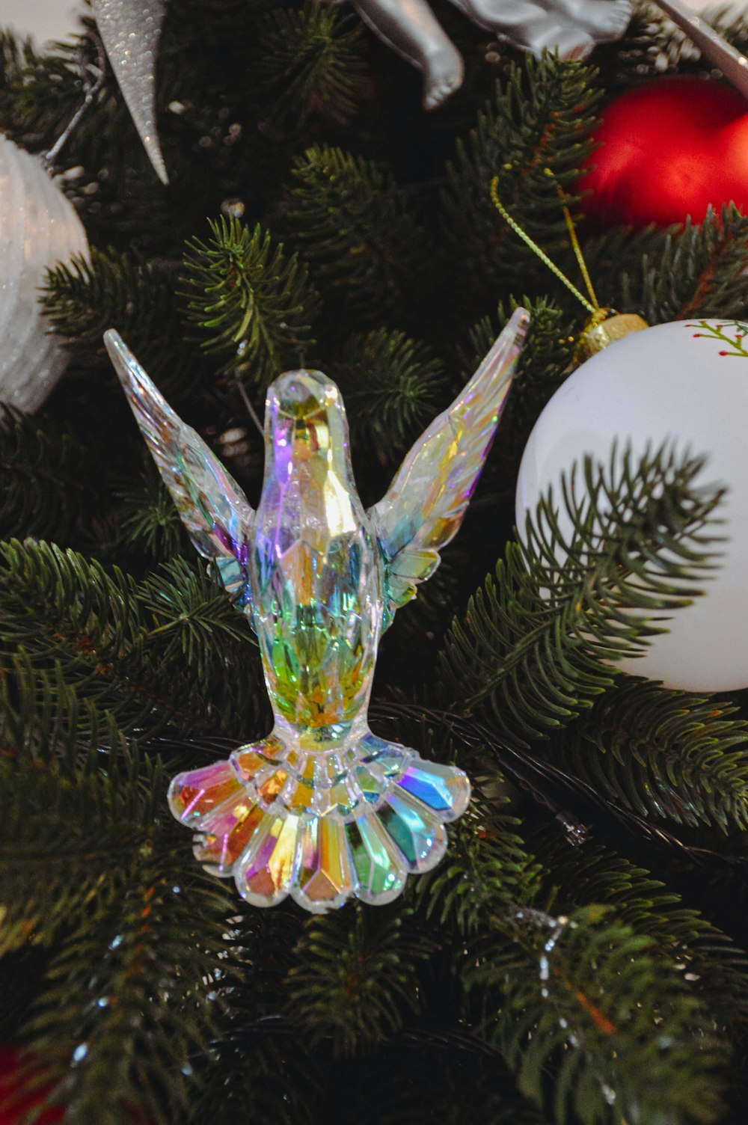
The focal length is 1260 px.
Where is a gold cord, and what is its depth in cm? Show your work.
Pixel: (544, 256)
Edge pixels: (493, 179), (607, 315)
Span in the image = sqrt((607 - 493)^2 + (315 - 179)^2) = 177 px
Real span ≈ 4.1 cm
Distance = focal length * real span / span in the image = 1260 * 4.1 / 177 = 29.2 cm
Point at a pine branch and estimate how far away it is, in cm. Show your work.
Pixel: (585, 593)
Edge pixels: (477, 707), (698, 460)
Span in the image = sqrt((698 - 477)^2 + (707 - 460)^2) = 331 px
Real span ≈ 5.8 cm
Distance = focal length * real span / span in the image = 1260 * 5.8 / 331 = 22.1 cm
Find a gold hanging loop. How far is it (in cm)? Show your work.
Pixel: (598, 316)
Edge pixels: (497, 176), (614, 341)
Span in the image = sqrt((614 - 497)^2 + (341 - 176)^2) = 202 px
Real span ≈ 4.6 cm
Distance = focal length * real span / span in the image = 1260 * 4.6 / 202 = 28.7 cm
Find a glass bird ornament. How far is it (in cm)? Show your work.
Pixel: (321, 633)
Edge pixels: (316, 908), (325, 377)
Span in the image = sqrt((325 - 316)^2 + (908 - 377)^2) = 531 px
Real span ≈ 9.7 cm
Distance = focal length * real span / span in the image = 1260 * 9.7 / 531 = 23.0 cm
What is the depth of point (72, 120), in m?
0.33
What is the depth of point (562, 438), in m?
0.25
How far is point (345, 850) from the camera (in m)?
0.22
